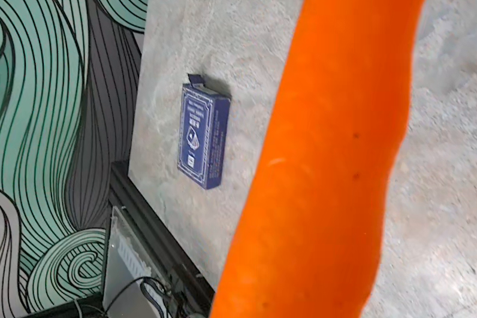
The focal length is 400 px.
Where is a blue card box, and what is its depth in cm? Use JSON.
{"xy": [204, 135], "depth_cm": 40.6}
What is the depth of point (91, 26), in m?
0.521
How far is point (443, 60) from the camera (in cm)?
24.1
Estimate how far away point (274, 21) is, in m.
0.338
